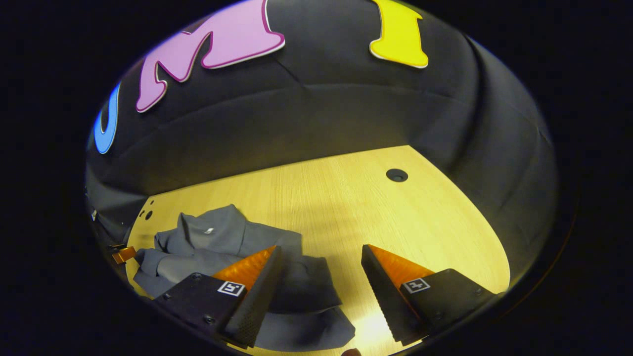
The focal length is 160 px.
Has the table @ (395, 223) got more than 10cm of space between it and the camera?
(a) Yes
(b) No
(a) Yes
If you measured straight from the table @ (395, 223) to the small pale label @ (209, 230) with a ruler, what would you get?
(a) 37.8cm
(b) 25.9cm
(a) 37.8cm
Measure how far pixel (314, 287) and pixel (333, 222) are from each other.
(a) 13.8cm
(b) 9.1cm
(a) 13.8cm
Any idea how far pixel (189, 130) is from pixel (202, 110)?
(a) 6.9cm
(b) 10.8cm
(a) 6.9cm
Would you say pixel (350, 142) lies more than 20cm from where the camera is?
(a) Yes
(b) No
(a) Yes
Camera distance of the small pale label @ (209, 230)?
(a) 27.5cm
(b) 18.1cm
(a) 27.5cm
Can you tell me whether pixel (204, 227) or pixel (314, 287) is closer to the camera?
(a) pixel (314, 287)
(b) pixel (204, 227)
(a) pixel (314, 287)
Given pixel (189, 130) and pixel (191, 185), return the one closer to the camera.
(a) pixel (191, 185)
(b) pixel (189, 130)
(b) pixel (189, 130)
